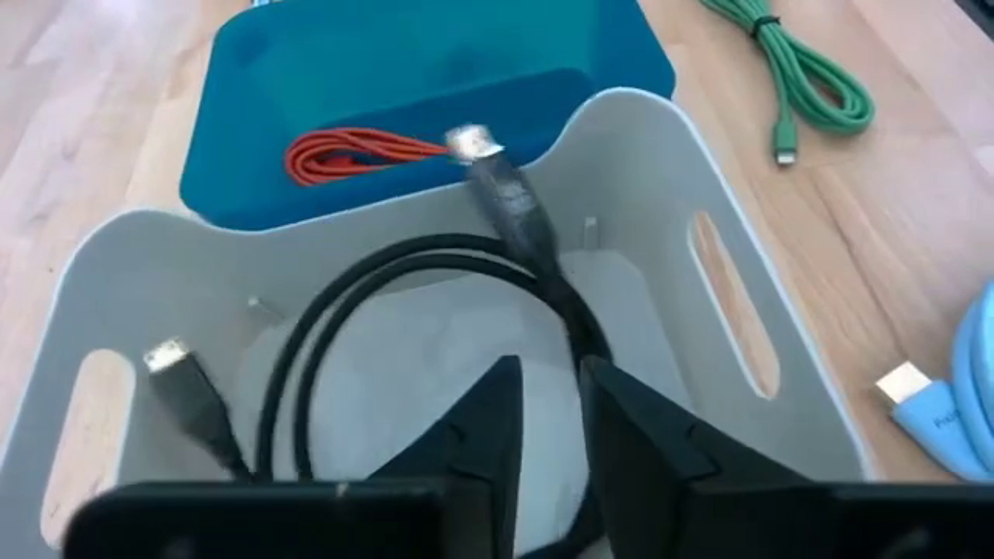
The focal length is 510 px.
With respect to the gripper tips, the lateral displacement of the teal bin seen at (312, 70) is 0.107 m left.
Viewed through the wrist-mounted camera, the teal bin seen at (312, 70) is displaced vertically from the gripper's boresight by 0.071 m up.
